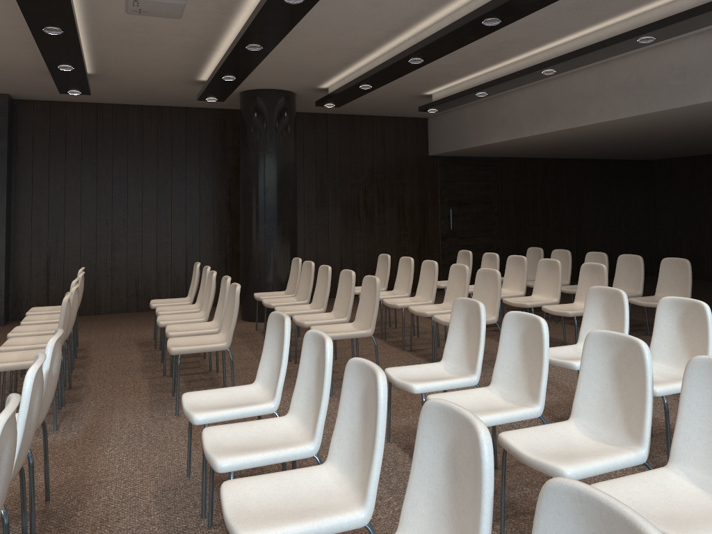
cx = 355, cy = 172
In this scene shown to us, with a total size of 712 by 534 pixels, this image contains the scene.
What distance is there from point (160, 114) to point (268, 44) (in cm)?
477

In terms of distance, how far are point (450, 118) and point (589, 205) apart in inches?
160

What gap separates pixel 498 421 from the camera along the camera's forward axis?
2909 mm

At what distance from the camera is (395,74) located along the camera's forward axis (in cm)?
657

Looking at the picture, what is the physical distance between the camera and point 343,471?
228cm

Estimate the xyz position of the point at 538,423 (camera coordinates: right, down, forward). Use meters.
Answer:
(1.24, 1.70, 4.13)

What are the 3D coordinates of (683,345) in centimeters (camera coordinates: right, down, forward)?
(199, 105, 370)

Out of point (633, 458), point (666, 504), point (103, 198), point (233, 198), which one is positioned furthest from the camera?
point (233, 198)

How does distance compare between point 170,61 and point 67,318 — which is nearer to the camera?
point 67,318

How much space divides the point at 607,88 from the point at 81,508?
6.48 m

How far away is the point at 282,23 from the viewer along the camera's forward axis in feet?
15.5

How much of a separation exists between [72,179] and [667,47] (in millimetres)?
7988

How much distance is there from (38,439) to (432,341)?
3.39m

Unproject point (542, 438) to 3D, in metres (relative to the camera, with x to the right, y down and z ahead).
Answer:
(0.81, 1.15, 2.65)

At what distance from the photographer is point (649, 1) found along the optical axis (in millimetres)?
5054

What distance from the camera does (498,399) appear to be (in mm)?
3221

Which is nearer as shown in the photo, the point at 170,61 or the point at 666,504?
the point at 666,504

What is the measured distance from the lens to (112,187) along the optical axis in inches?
361

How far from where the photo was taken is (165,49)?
6277 mm

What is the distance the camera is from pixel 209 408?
3122mm

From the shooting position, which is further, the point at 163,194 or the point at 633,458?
the point at 163,194

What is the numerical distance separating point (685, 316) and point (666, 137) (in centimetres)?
588

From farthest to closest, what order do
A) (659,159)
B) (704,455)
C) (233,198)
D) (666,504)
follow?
(659,159) > (233,198) > (704,455) > (666,504)
